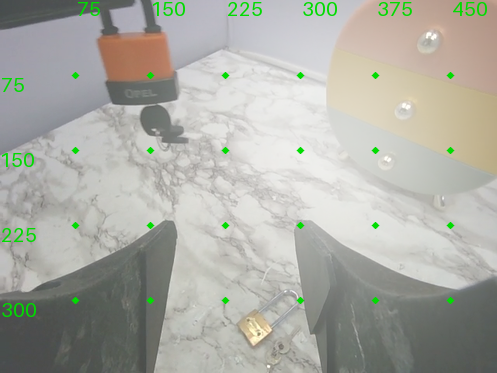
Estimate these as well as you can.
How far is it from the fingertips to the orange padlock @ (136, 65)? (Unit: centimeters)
About 12cm.
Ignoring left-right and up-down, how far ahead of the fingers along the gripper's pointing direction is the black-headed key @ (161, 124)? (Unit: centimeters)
About 10cm.
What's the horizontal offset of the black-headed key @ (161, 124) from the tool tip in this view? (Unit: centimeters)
6cm to the left.
